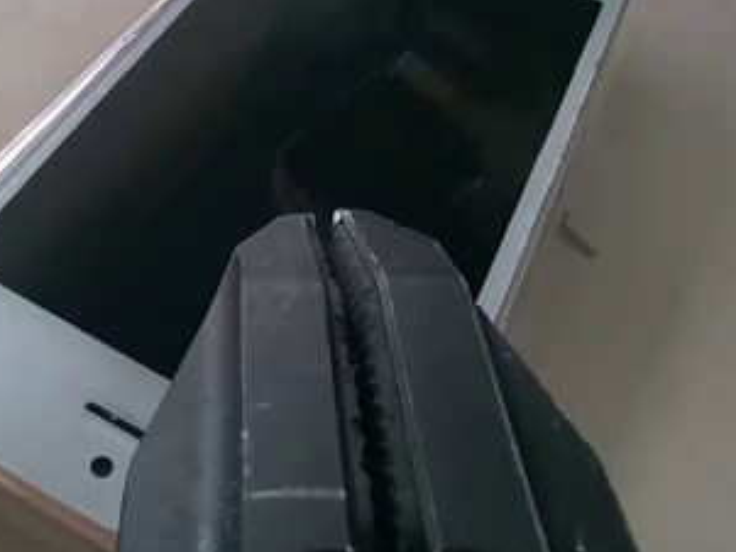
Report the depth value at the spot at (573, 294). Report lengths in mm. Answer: 136
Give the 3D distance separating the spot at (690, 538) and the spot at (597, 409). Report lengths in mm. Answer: 18
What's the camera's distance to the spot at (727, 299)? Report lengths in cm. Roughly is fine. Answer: 14
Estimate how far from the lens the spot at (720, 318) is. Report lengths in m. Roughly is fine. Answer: 0.14
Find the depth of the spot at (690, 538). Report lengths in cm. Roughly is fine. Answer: 12
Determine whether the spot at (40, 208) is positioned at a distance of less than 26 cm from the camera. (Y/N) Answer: Y
